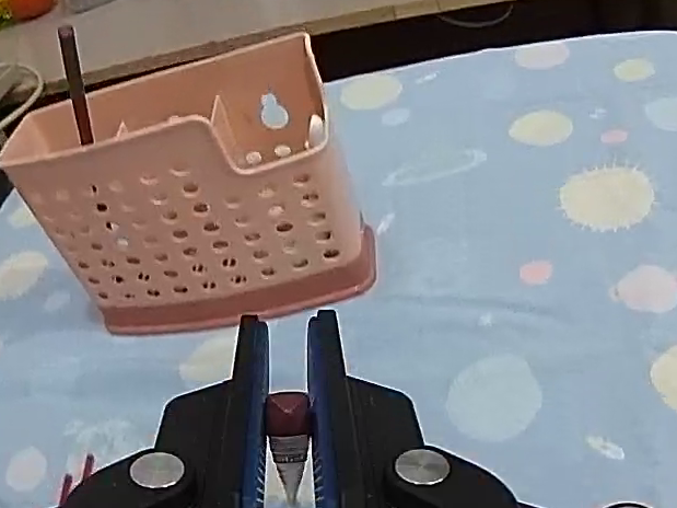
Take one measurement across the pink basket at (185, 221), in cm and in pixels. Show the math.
Real size ≈ 15.9 cm
Edge pixels: (149, 75), (221, 323)
Size in the image = √((221 - 149)² + (323 - 75)²) = 258 px
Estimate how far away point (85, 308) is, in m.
0.473
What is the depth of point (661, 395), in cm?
27.9
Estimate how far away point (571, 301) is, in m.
0.344
